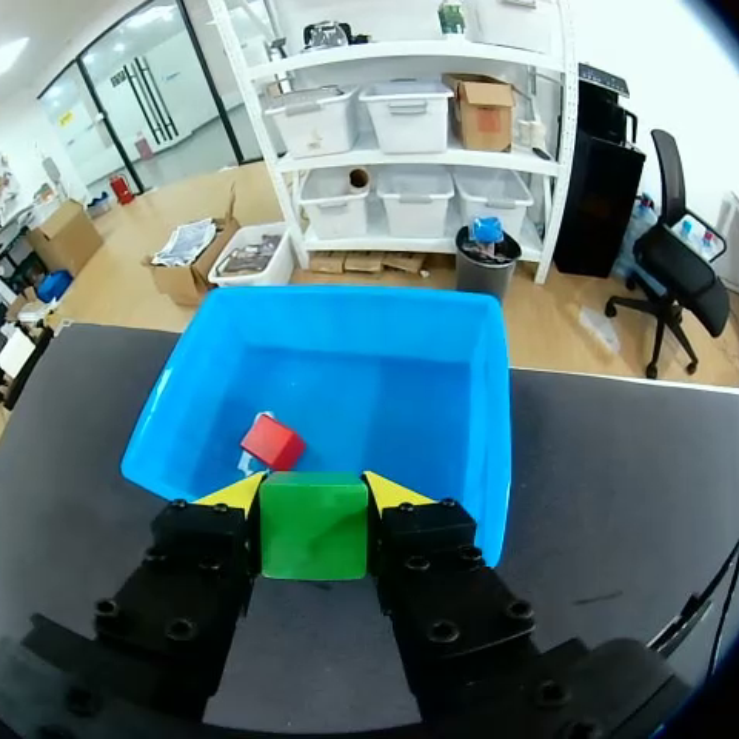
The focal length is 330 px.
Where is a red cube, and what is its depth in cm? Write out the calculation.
Pixel: (271, 444)
Edge pixels: (249, 428), (298, 460)
Size in the image = √((298 - 249)² + (460 - 428)²) = 59 px
True size ≈ 4.1 cm
Depth = focal length × true size / size in the image = 330 × 4.1 / 59 = 22.9 cm
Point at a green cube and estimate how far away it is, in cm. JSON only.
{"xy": [313, 525], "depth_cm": 9.0}
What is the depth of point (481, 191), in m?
1.105
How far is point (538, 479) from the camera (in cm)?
18.0
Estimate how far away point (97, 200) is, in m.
2.856
